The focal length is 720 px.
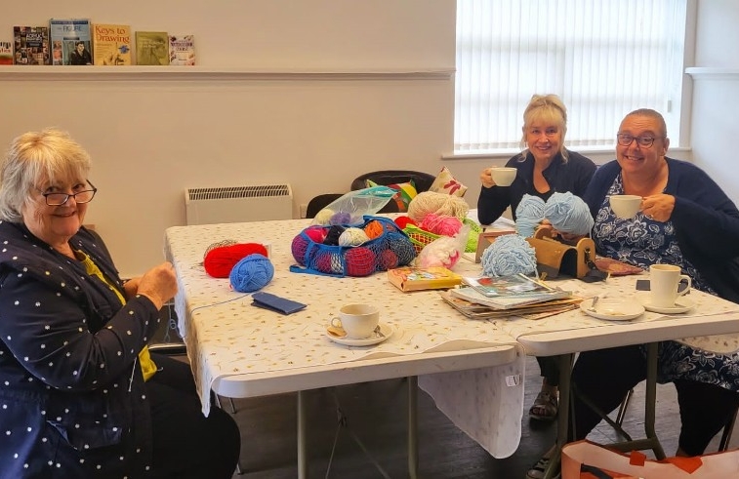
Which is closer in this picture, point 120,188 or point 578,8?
point 120,188

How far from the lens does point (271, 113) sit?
4359 millimetres

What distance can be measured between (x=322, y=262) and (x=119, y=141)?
2515mm

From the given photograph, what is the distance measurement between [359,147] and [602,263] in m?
2.64

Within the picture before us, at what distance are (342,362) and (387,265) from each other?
718 mm

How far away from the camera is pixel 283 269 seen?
2135 mm

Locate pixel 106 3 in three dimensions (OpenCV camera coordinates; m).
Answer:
(-1.45, -1.30, 3.99)

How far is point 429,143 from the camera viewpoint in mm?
4715

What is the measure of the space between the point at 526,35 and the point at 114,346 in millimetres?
4076

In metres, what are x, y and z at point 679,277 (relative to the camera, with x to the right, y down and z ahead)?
(0.74, 0.09, 1.72)

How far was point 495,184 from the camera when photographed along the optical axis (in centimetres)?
269

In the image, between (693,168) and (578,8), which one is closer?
(693,168)

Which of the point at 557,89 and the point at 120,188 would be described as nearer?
the point at 120,188

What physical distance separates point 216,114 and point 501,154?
1917 mm

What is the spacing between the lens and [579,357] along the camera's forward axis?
93.6 inches

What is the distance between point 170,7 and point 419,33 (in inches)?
59.8

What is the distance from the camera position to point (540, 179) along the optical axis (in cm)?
298

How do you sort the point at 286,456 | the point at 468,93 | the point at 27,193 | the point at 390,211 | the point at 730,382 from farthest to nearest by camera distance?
the point at 468,93, the point at 390,211, the point at 286,456, the point at 730,382, the point at 27,193

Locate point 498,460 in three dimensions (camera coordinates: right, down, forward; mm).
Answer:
(453, 778, 2539)

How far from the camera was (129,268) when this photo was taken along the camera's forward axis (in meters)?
4.30

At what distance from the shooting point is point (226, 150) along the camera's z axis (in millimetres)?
4320

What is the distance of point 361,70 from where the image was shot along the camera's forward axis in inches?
174

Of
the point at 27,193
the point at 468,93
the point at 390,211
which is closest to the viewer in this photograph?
the point at 27,193
